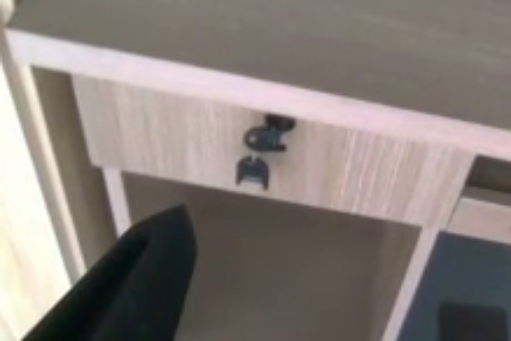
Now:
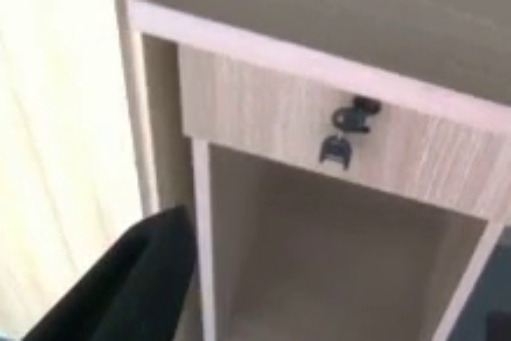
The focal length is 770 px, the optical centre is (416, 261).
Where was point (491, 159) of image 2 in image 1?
[416, 167]
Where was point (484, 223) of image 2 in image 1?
[417, 229]
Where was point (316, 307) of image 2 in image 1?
[260, 318]
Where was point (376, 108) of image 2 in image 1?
[291, 125]
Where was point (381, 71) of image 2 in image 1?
[291, 87]
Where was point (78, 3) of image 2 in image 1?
out of view
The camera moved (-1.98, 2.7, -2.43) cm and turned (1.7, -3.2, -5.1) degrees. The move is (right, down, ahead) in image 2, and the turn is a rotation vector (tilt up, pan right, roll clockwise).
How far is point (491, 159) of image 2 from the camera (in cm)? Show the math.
Same point in image 1: (416, 167)
Lens distortion: small
With the camera's turn undone = (416, 167) rotated by (-1.7, 3.2, 5.1) degrees = (466, 192)
Parallax in y = 192 - 159 = 33 px
Pixels from centre = 192 - 261 = -69 px
Depth = (focal length × move down - pixels from centre × move ahead) / parallax = (770 × 2.7 - (-69) × (-2.43)) / 33 = (2079 - 167.67) / 33 = 1911.33 / 33 = 57.9 cm
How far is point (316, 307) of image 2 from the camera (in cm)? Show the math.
Same point in image 1: (260, 318)
Lens distortion: small
With the camera's turn undone = (260, 318) rotated by (-1.7, 3.2, 5.1) degrees = (299, 328)
Parallax in y = 328 - 307 = 21 px
Pixels from centre = 328 - 261 = 67 px
Depth = (focal length × move down - pixels from centre × move ahead) / parallax = (770 × 2.7 - 67 × (-2.43)) / 21 = (2079 - (-162.81)) / 21 = 2241.81 / 21 = 106.8 cm
